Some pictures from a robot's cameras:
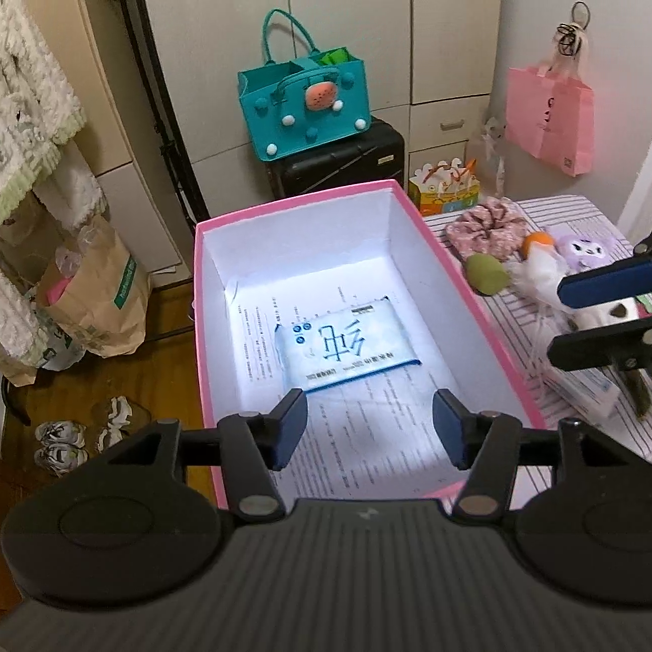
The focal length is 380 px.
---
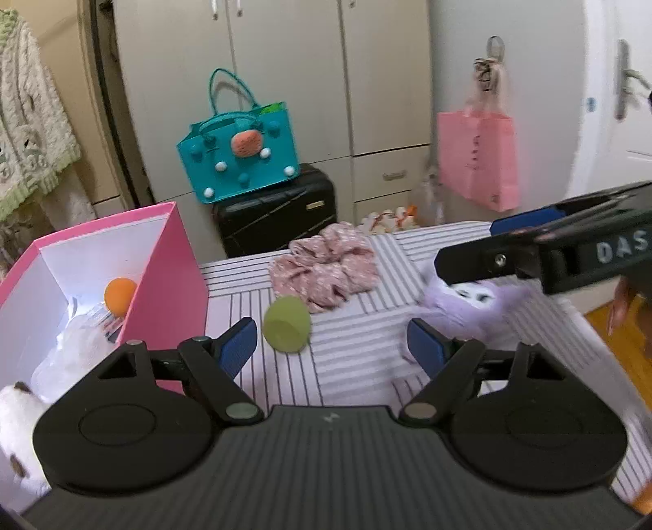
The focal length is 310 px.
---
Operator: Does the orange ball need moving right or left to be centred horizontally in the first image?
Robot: Left
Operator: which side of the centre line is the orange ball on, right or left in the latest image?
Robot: Left
